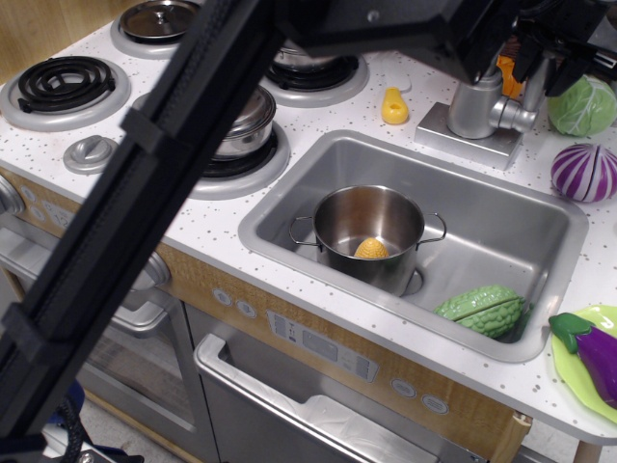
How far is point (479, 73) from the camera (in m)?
0.203
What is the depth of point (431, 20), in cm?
16.3
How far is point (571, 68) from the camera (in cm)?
46.7
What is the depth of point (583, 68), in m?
0.461
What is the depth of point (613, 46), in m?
0.450
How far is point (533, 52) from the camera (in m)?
0.473
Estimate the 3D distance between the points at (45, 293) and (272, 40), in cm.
10.7
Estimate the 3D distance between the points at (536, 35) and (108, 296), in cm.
41.3
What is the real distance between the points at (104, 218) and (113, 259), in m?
0.013
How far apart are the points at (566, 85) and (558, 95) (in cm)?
1.4
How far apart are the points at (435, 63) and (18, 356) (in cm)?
17.0
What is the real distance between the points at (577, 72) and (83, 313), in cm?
42.9
